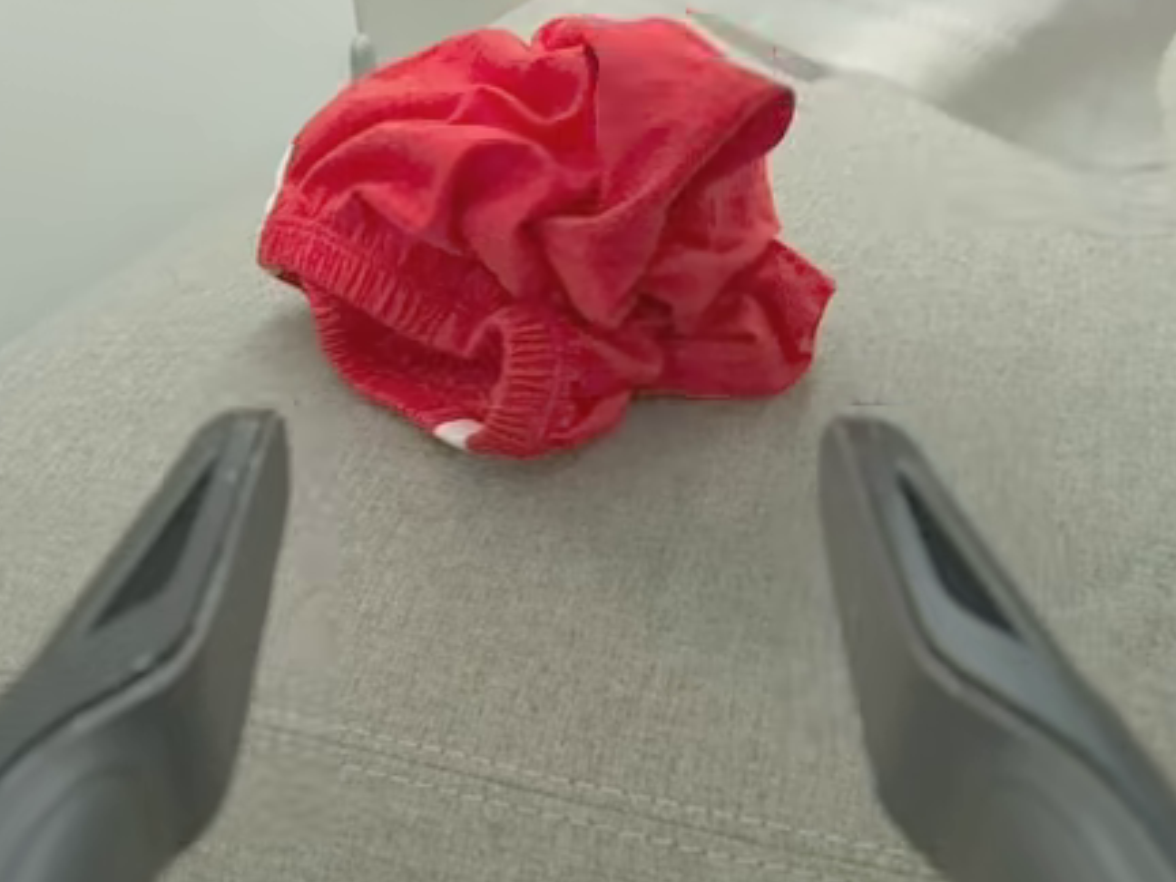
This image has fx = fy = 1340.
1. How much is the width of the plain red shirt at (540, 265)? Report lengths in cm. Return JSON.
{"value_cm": 14.7}
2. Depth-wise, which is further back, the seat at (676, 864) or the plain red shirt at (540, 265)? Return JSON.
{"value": "plain red shirt"}
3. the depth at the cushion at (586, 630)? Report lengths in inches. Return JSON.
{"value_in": 13.2}
